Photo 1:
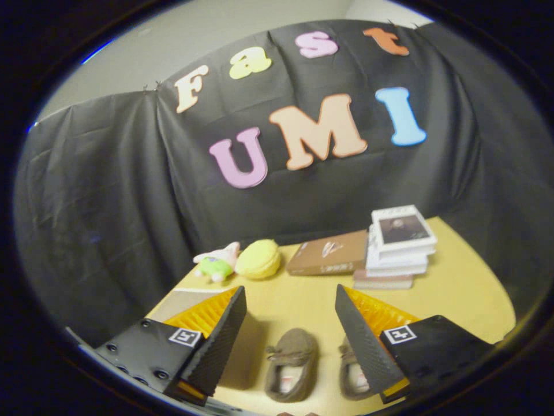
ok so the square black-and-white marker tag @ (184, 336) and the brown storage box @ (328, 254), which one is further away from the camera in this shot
The brown storage box
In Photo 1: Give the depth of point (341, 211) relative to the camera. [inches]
Roughly 34.7 inches
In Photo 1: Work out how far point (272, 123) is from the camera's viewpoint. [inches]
Roughly 32.8 inches
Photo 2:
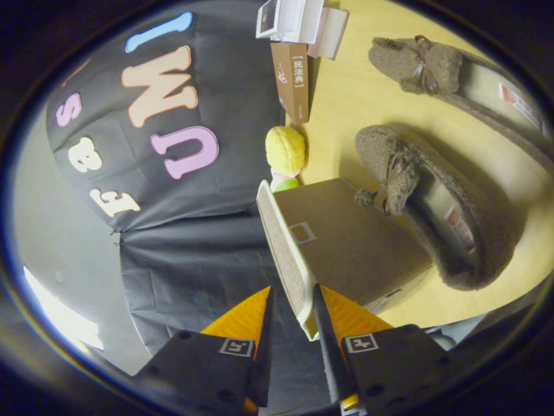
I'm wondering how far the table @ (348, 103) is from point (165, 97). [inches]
Roughly 29.7 inches
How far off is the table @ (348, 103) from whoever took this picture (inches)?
Roughly 11.0 inches
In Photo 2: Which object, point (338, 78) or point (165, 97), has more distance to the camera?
Point (165, 97)
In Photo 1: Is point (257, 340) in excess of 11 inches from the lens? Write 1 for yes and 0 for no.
1
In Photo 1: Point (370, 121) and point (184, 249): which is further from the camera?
Point (184, 249)
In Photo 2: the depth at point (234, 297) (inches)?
Roughly 36.9 inches
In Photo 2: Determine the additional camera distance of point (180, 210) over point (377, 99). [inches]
Roughly 39.1 inches
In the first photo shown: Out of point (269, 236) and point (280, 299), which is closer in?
Point (280, 299)
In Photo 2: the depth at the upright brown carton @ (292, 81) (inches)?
Roughly 13.4 inches
